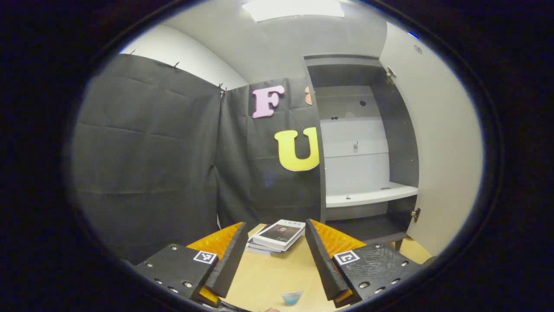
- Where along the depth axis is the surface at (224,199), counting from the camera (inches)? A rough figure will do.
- 11 inches
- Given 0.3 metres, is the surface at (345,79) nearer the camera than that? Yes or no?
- yes
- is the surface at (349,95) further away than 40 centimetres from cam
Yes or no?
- no
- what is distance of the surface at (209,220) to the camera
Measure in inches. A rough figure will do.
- 10 inches
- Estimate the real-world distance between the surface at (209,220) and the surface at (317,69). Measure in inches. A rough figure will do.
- 15 inches
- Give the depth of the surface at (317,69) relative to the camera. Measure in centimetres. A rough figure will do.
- 14 centimetres
